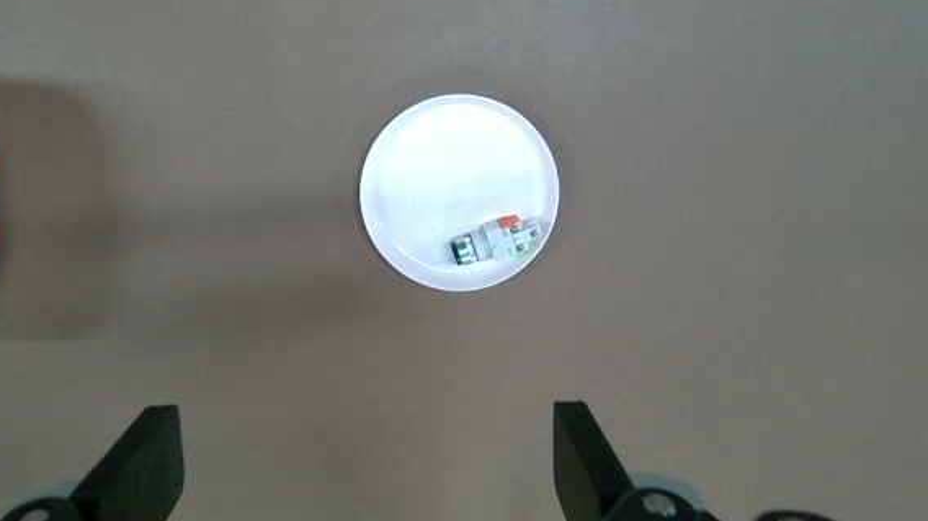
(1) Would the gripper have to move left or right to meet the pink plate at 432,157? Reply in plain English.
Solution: To line up with the pink plate at 432,157, the gripper must shift right.
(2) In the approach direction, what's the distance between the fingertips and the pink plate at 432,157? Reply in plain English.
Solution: The pink plate at 432,157 lies ahead of the gripper tips, along the gripper axis, by 0.442 m.
